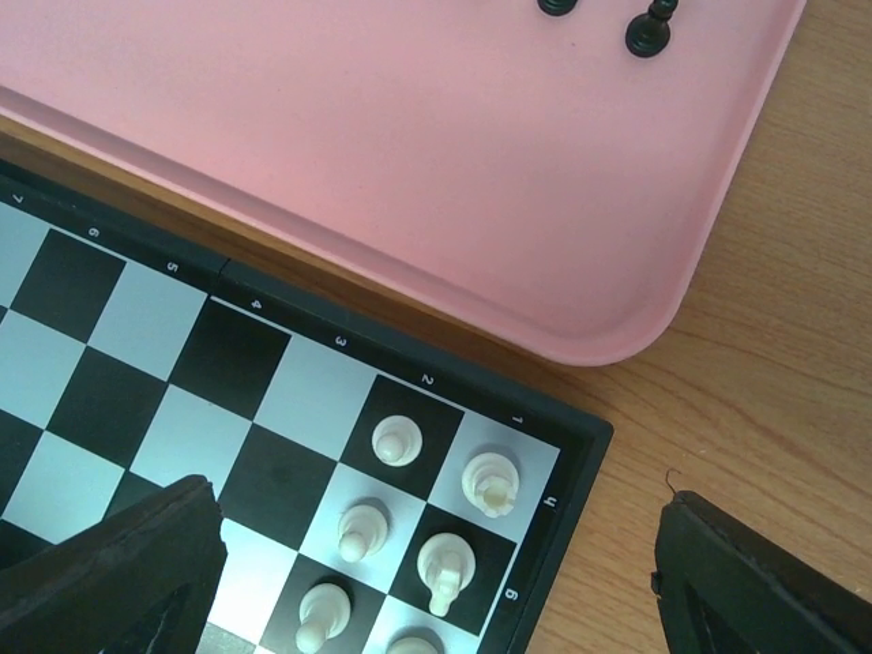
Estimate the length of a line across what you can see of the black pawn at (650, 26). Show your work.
True span ~ 1.4 cm
Edges: (631, 22), (670, 31)
Apparent span = sqrt((670 - 631)**2 + (31 - 22)**2) = 40 px
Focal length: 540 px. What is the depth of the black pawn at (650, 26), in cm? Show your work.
Distance from the camera = focal length * true span / apparent span = 540 * 1.4 / 40 = 18.9 cm
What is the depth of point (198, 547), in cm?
9.0
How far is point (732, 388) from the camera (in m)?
0.19
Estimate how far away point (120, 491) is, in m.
0.17
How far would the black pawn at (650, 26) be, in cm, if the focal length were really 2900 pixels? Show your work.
Distance from the camera = focal length * true span / apparent span = 2900 * 1.4 / 40 = 101.5 cm
